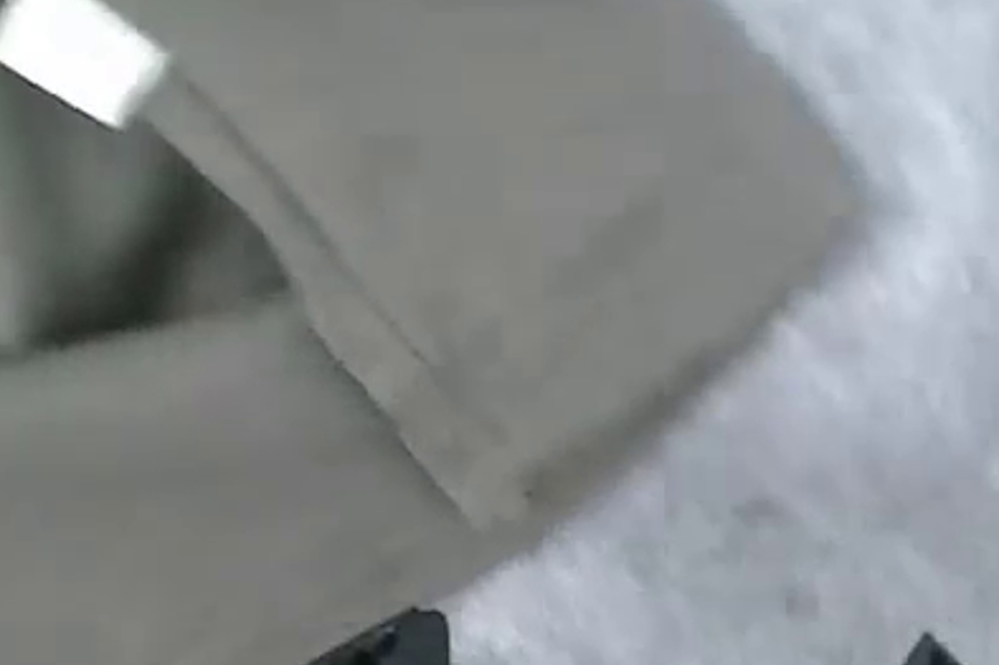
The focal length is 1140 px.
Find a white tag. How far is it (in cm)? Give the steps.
Location: (74, 44)
Edge pixels: (45, 92), (104, 3)
Apparent size = √((104 − 45)² + (92 − 3)²) = 107 px
True size ≈ 1.4 cm
Distance from the camera = focal length × true size / apparent size = 1140 × 1.4 / 107 = 14.9 cm
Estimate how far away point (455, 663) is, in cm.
18.9
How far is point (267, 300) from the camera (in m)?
0.16
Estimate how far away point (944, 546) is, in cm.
19.0
